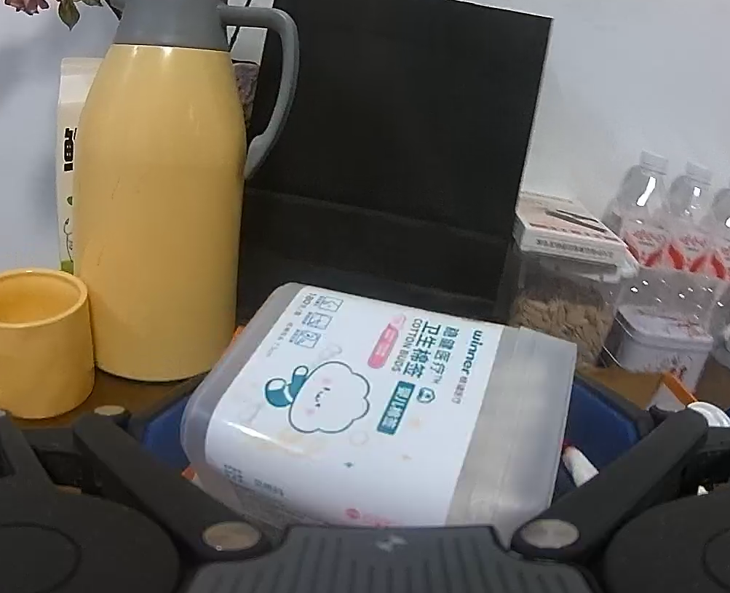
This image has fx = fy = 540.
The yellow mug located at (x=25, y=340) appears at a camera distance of 30.5 centimetres.
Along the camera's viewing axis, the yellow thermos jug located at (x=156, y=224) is 35.8 centimetres out.
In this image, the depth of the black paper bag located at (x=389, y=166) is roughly 47.6 centimetres.
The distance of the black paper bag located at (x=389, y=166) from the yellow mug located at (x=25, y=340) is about 33.3 centimetres.
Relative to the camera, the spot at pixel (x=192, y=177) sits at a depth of 35.8 centimetres.
